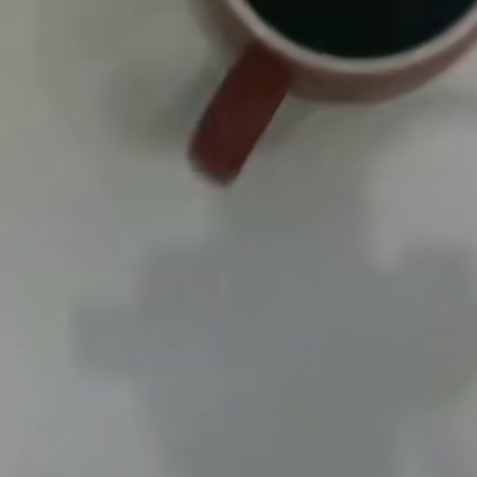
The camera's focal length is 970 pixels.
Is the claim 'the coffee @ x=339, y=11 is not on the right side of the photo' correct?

no

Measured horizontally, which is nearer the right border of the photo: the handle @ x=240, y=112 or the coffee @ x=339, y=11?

the coffee

